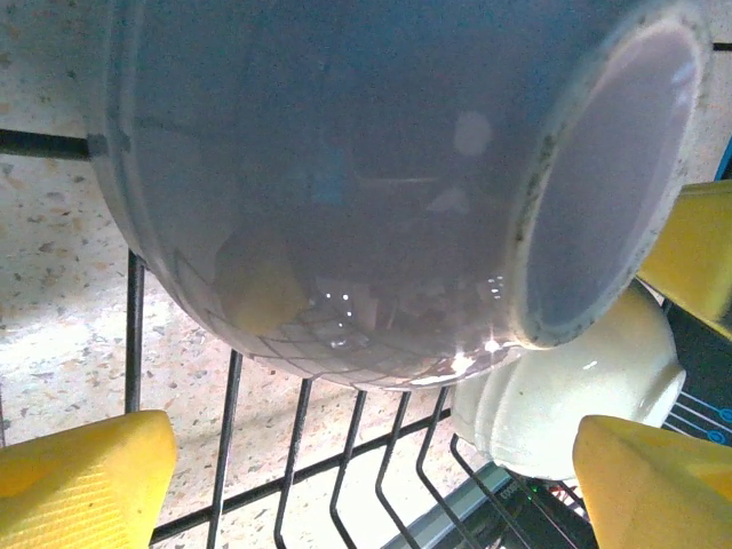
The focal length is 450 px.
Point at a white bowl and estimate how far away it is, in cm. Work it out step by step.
Position in the image: (519, 412)
Edges: (479, 451), (673, 340)
Size in pixels = sqrt((673 - 479)^2 + (451 - 340)^2) = 224 px
Physical size ≈ 9.5 cm
Distance = focal length * physical size / size in pixels = 450 * 9.5 / 224 = 19.1 cm
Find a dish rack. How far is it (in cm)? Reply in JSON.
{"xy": [504, 509], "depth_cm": 36.3}
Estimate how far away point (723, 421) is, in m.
0.529
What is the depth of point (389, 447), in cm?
22.7
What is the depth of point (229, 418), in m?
0.152
